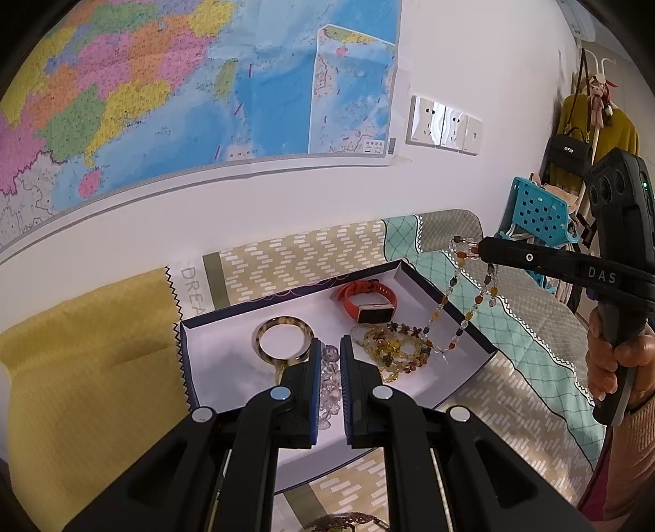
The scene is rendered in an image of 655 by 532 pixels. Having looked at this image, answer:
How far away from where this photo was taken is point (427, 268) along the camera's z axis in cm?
38.2

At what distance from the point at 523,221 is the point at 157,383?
102.3 centimetres

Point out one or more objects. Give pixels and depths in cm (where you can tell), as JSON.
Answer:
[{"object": "tortoiseshell bangle", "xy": [285, 339]}, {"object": "shallow navy-rimmed white cardboard box", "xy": [193, 368], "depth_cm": 21.2}, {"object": "amber-and-clear beaded necklace", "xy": [468, 316]}, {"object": "clear crystal bead strand", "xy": [330, 387]}]

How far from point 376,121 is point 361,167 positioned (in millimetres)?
77

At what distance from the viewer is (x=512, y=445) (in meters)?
0.166

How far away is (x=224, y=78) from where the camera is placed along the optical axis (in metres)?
0.185

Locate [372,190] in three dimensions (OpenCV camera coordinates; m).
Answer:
(0.073, -0.151, 0.387)

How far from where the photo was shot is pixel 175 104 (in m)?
0.177

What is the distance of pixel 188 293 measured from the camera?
29.3cm

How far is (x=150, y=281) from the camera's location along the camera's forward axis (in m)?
0.259

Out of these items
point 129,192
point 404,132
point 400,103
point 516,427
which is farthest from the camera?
point 404,132

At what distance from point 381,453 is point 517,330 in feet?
0.889

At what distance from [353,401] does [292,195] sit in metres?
0.298

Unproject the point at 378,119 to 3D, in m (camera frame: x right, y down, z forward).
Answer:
(0.074, -0.242, 0.308)

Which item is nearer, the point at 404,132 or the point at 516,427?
the point at 516,427

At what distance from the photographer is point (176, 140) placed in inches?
8.01

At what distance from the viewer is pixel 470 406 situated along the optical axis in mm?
210

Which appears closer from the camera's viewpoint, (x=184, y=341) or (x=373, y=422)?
(x=373, y=422)
